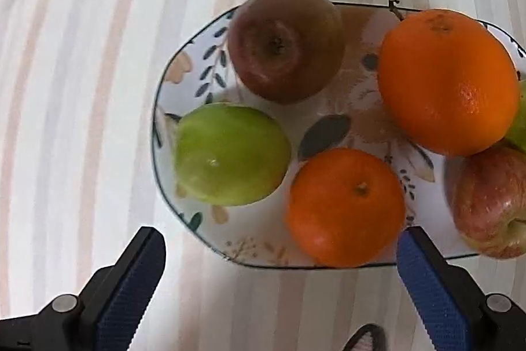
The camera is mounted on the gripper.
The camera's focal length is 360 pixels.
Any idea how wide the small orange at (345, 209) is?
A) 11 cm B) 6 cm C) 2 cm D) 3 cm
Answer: B
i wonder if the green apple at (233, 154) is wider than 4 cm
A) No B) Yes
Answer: B
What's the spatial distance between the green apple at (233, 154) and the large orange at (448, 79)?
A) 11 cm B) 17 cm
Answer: A
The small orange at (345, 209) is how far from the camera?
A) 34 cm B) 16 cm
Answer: B
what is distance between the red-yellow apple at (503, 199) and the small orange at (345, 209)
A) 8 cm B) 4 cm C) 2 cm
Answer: A
